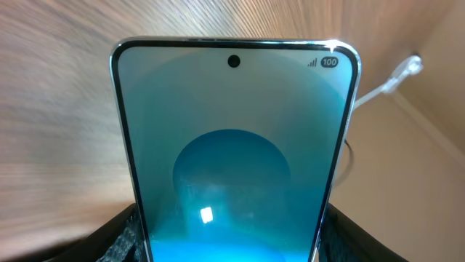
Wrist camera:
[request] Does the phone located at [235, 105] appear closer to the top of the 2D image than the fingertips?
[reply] yes
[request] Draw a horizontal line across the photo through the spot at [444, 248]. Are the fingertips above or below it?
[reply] above
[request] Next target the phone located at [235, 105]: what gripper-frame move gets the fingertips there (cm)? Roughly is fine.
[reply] right 0 cm, up 5 cm, back 0 cm
